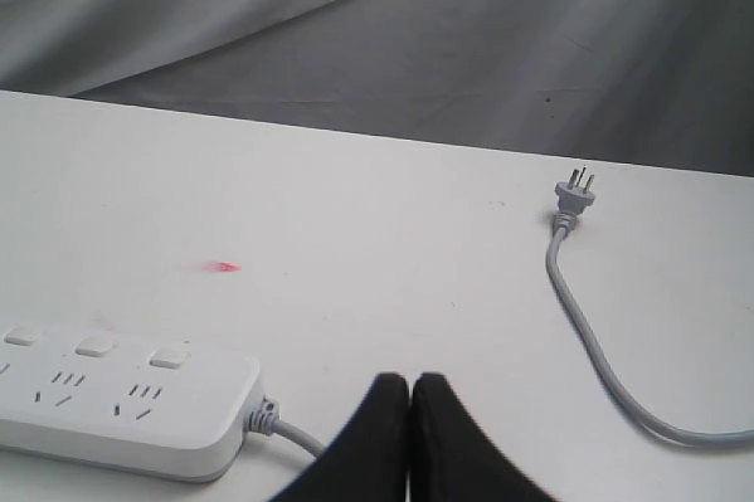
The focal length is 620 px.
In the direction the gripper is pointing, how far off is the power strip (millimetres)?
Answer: Roughly 161mm.
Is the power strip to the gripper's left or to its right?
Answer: Left.
